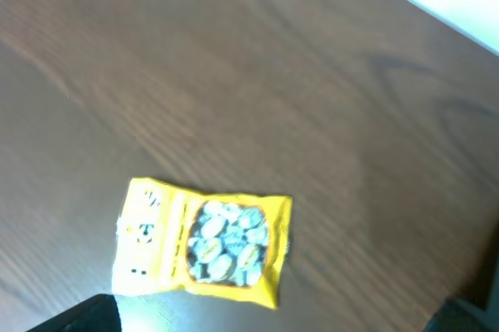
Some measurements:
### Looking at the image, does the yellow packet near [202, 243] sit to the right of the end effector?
No.

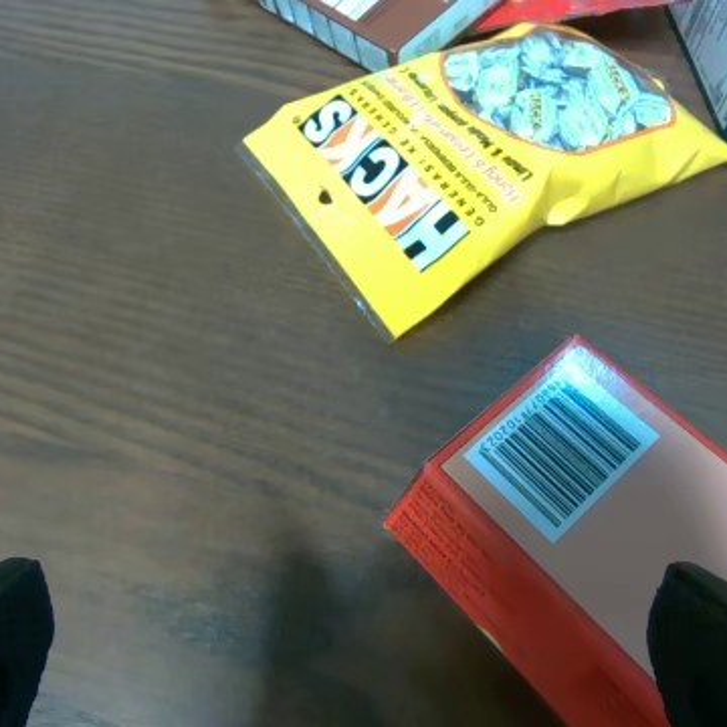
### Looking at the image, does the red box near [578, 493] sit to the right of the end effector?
Yes.

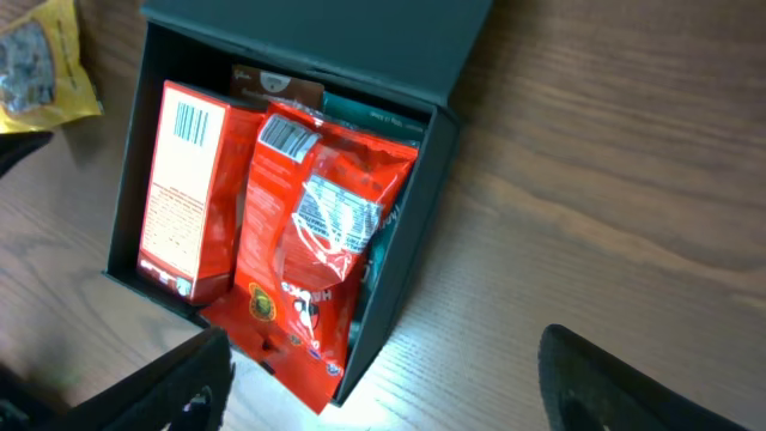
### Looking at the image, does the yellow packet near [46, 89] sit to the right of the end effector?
No.

